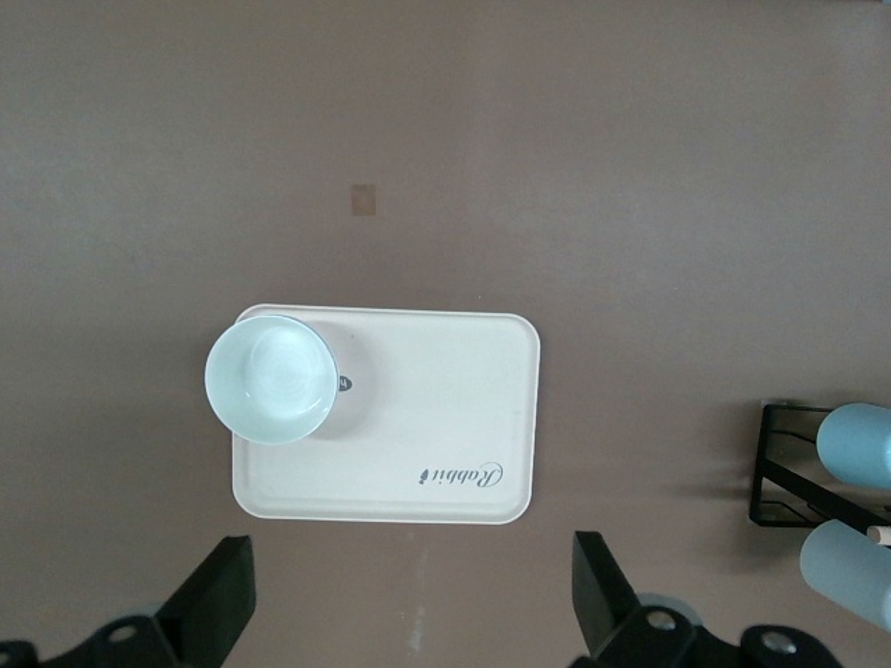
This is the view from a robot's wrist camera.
Query: How far does the arm still need to advance before the fingertips are even with the tray near <418, 418>, in centimeters?
Result: 39.1 centimetres
Query: Tell me if the tool tip is pointed at the tray near <418, 418> with no more than 3 centimetres of miss. Reply YES or NO.
Result: NO
